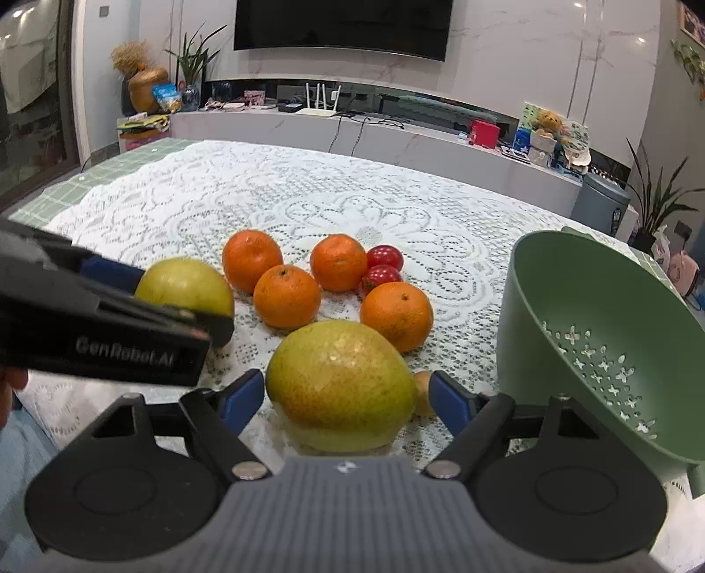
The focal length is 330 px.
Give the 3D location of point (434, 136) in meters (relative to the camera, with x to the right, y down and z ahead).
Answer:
(0.408, -0.753, 1.387)

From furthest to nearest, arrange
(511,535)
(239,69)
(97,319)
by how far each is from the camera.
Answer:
1. (239,69)
2. (97,319)
3. (511,535)

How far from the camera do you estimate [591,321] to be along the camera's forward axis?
225 millimetres

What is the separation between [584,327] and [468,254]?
5.62 inches

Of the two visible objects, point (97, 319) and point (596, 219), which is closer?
point (97, 319)

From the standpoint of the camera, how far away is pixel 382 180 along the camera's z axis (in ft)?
1.553

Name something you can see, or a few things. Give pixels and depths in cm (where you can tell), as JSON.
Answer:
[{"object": "small yellowish fruit", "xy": [422, 392]}, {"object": "green colander", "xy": [594, 331], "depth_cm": 22.6}]

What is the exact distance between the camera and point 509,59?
1.193 m

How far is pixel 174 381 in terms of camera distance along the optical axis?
96mm

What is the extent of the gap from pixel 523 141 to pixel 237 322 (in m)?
1.754

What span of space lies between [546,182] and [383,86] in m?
0.980

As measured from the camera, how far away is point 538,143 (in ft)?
4.352

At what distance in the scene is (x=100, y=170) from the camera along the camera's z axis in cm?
47.9

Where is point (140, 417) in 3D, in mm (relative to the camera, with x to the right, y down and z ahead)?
(-53, 31, 69)

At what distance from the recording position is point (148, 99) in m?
1.640

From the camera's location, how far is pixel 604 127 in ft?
3.900

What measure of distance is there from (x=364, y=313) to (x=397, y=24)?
1.687 meters
